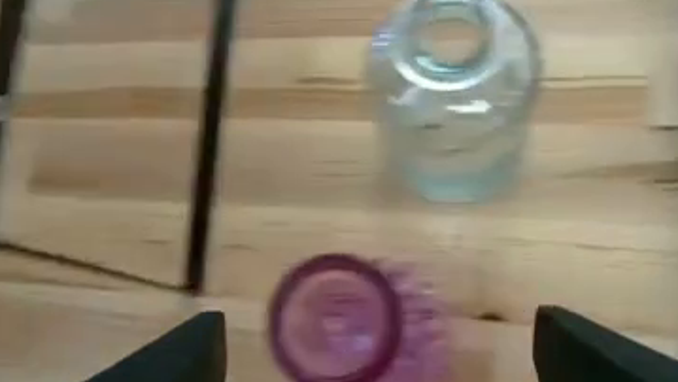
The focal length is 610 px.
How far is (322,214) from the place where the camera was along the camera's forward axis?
0.288 meters

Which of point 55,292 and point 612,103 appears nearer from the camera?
point 612,103

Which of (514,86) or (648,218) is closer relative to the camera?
(514,86)

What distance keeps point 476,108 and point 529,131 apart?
90 millimetres

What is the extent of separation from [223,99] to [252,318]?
112mm

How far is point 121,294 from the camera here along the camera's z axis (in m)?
0.297

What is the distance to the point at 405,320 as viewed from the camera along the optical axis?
16.2cm

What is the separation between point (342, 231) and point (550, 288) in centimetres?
9.4

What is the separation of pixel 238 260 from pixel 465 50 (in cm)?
14.8

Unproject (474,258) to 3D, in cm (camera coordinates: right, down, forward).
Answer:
(5.9, 3.0, 26.9)

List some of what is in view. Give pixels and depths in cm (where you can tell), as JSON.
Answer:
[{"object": "small pink vase", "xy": [350, 328], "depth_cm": 16.4}, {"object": "clear jar", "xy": [452, 87]}]

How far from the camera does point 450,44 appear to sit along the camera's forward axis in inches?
7.84

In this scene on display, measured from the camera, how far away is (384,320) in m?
0.162

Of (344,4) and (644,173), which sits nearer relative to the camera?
(644,173)

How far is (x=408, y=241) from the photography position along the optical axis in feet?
0.907

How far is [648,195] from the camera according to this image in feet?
0.859

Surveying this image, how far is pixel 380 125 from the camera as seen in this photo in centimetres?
29.4

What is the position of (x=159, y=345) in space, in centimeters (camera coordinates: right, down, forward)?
(-2.6, 2.2, 8.6)
